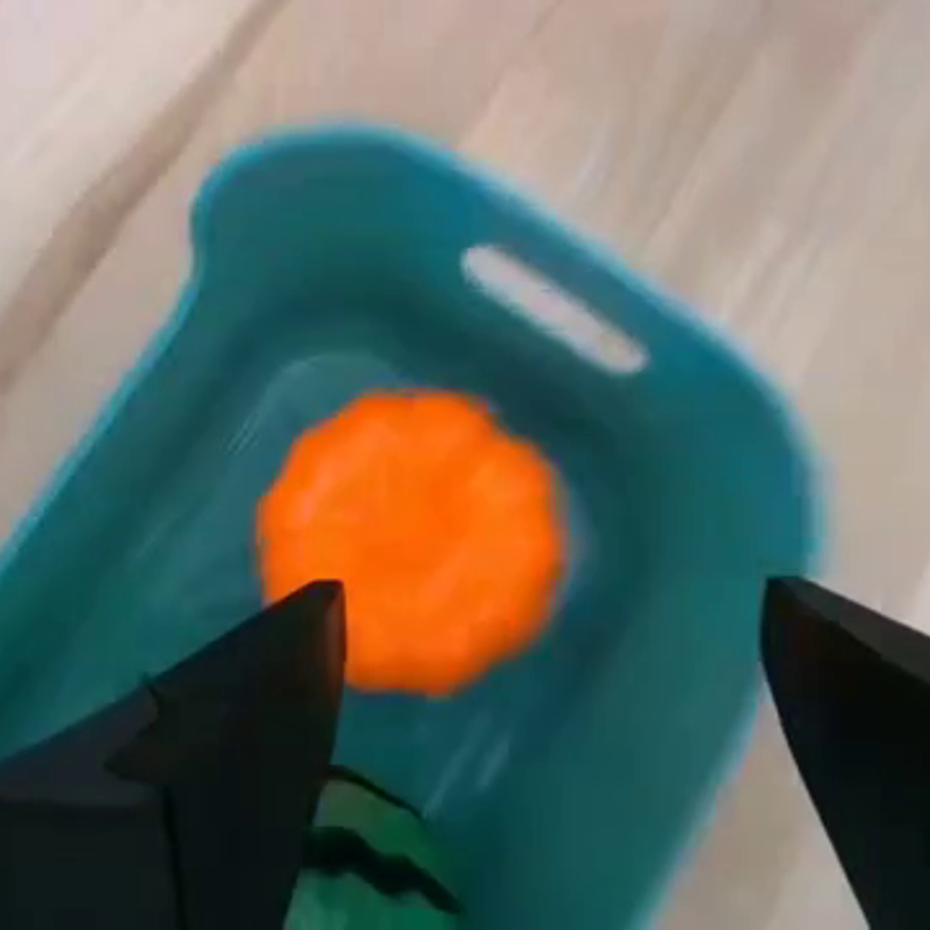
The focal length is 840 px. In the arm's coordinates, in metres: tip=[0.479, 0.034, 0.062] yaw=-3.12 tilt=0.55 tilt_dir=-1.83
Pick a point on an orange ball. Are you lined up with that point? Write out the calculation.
Orange ball: at (412, 541)
Going straight down, the gripper lands at: (486, 609)
Offset right in the picture ≈ -0.014 m
Offset up in the picture ≈ 0.012 m
Picture right, in the arm's axes = (cos(yaw), sin(yaw)) = (cos(-3.12), sin(-3.12)) = (-1.000, -0.022)
Picture up, in the arm's axes = (-sin(yaw), cos(yaw)) = (0.022, -1.000)
Move = offset right × picture right + offset up × picture up = -0.014 × (-1.000, -0.022) + 0.012 × (0.022, -1.000) = (0.014, -0.012) m
New position = tip + move = (0.479, 0.034) + (0.014, -0.012) = (0.493, 0.022) m
Length of the move = √(0.014² + (-0.012)²) = 0.018 m
Lined up (within 0.02 m)? 0.018 < 0.02, so yes
